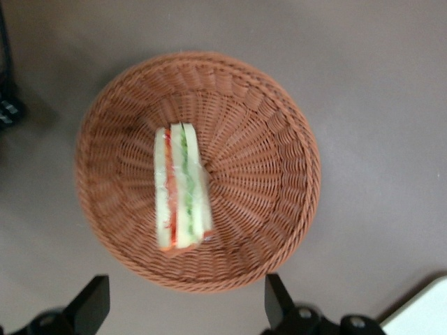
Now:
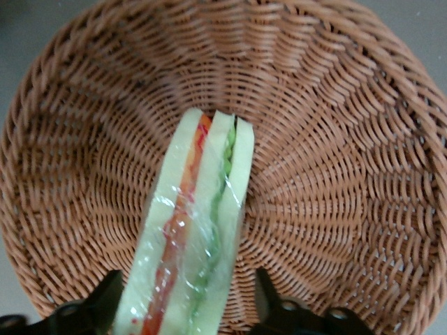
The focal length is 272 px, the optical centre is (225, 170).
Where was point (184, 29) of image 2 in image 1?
[138, 93]
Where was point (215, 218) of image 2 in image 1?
[186, 172]
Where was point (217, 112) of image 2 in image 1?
[172, 125]
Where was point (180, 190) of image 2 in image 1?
[166, 168]
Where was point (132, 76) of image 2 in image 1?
[123, 126]
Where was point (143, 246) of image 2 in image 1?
[158, 196]
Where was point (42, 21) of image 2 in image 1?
[67, 119]
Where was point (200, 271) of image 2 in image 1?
[187, 196]
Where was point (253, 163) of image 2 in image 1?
[204, 143]
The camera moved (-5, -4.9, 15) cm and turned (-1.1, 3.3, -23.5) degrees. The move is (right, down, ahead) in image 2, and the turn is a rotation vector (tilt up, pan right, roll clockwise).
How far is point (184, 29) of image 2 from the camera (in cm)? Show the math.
In image 1: (138, 93)
Lens distortion: small
With the camera's turn undone = (138, 93) rotated by (1.1, -3.3, 23.5) degrees = (160, 54)
Shift in y = 54 - 29 = 25 px
Pixels from centre = 54 - 170 = -116 px
Depth = (focal length * move down - pixels from centre * move ahead) / shift = (272 * (-4.9) - (-116) * 15) / 25 = (-1332.8 - (-1740)) / 25 = 407.2 / 25 = 16.3 cm
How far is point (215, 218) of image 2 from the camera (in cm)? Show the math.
In image 1: (186, 172)
Lens distortion: small
With the camera's turn undone = (186, 172) rotated by (1.1, -3.3, 23.5) degrees = (174, 148)
Shift in y = 148 - 218 = -70 px
Pixels from centre = 148 - 170 = -22 px
Depth = (focal length * move down - pixels from centre * move ahead) / shift = (272 * (-4.9) - (-22) * 15) / (-70) = (-1332.8 - (-330)) / (-70) = -1002.8 / (-70) = 14.3 cm
